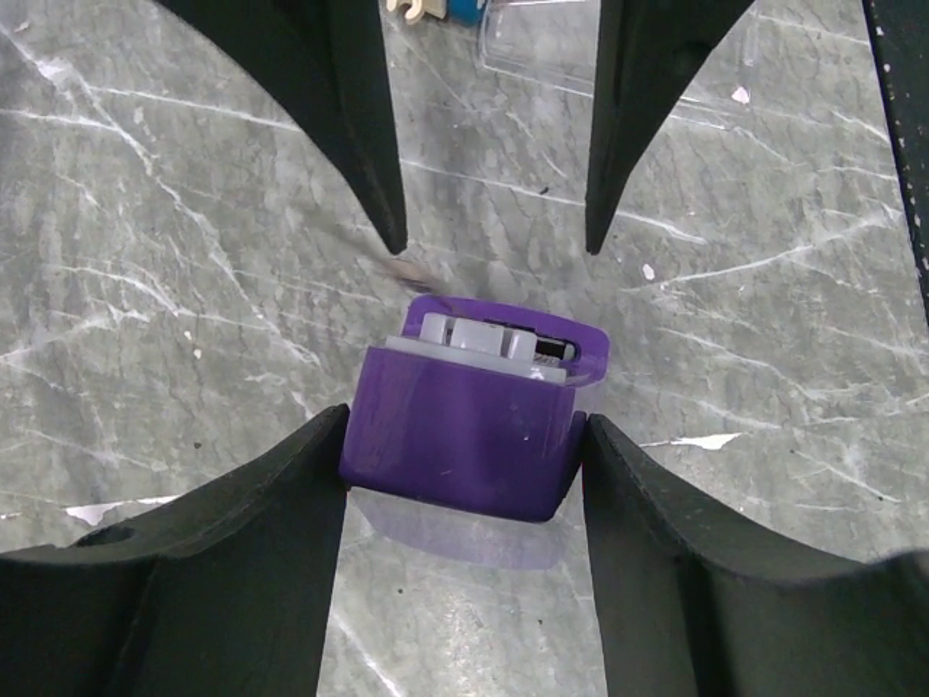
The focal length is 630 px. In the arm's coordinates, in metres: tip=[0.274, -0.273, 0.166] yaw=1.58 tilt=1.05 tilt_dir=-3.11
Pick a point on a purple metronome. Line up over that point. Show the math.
Purple metronome: pixel (463, 429)
Going straight down, the gripper lands at: (470, 425)
Gap right in the picture ~ 0.002 m
Gap up in the picture ~ -0.002 m
Picture right, in the arm's axes = (cos(yaw), sin(yaw)) = (cos(1.58), sin(1.58)) = (-0.009, 1.000)
Picture up, in the arm's axes = (-sin(yaw), cos(yaw)) = (-1.000, -0.009)
Move = gap right * picture right + gap up * picture up = 0.002 * (-0.009, 1.000) + (-0.002) * (-1.000, -0.009) = (0.002, 0.002) m
New position = tip + move = (0.274, -0.273) + (0.002, 0.002) = (0.276, -0.271) m
Length of the move = sqrt(0.002**2 + 0.002**2) = 0.003 m
Lined up already (within 0.02 m)? 0.003 < 0.02, so yes
